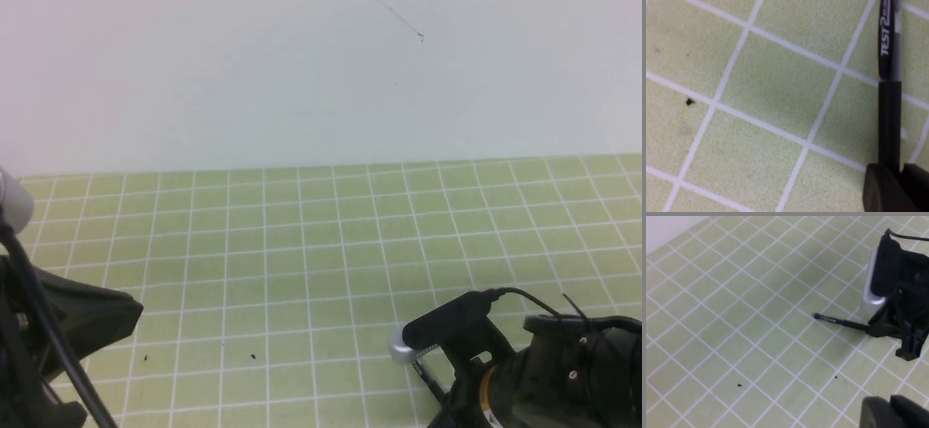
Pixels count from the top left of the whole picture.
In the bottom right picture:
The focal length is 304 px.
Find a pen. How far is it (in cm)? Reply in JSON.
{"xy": [840, 322], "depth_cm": 48.4}
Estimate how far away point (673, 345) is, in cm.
45.9
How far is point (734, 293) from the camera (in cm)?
50.8
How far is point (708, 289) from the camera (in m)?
0.511
